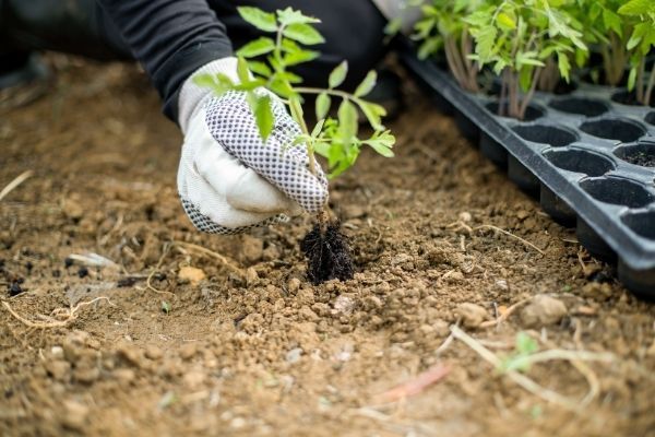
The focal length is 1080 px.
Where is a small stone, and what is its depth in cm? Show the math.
Location: (543, 311)
Edge pixels: (521, 317), (566, 306)
Apparent size = sqrt((566 - 521)**2 + (317 - 306)**2) = 46 px
Physical size ~ 3.2 cm
Depth = focal length * physical size / apparent size = 1080 * 3.2 / 46 = 75.1 cm
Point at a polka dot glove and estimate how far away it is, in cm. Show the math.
Location: (240, 161)
Edge pixels: (183, 84), (284, 220)
Apparent size = sqrt((284 - 183)**2 + (220 - 84)**2) = 169 px
Physical size ~ 12.7 cm
Depth = focal length * physical size / apparent size = 1080 * 12.7 / 169 = 81.2 cm
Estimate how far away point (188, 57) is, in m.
0.904
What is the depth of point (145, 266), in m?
0.917
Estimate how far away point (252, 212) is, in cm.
82.0
